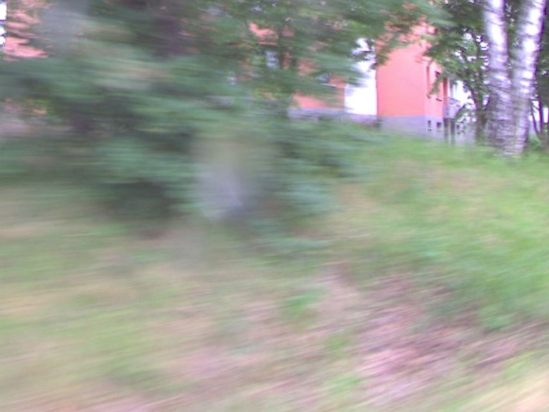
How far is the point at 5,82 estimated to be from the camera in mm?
5758

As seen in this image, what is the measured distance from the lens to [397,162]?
1074cm

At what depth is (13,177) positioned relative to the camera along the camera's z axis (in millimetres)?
6674

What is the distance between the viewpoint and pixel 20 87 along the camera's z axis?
5.75m

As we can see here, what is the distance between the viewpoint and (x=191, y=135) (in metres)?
6.48

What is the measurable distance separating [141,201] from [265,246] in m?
1.13

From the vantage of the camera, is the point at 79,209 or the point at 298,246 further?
the point at 298,246

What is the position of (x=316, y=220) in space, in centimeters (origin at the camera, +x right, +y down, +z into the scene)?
(37, 13, 769)

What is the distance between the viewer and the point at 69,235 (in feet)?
19.2

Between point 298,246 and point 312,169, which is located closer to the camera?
point 298,246

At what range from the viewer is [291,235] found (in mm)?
7221

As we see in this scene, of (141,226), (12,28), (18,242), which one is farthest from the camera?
(12,28)

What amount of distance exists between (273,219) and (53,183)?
83.0 inches

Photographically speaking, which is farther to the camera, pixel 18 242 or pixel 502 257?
pixel 502 257

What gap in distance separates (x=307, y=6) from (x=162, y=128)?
205 cm

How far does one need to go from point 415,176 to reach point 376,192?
862 millimetres

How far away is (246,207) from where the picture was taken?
7533 millimetres

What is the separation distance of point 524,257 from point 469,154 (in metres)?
6.08

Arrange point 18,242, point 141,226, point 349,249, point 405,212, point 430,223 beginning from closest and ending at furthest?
point 18,242
point 141,226
point 349,249
point 430,223
point 405,212

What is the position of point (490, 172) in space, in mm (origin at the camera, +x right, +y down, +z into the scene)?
(2918, -470, 11622)

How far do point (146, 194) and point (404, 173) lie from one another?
168 inches

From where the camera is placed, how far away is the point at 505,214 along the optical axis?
976cm

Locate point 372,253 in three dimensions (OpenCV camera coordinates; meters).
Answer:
(0.83, 0.39, 7.29)
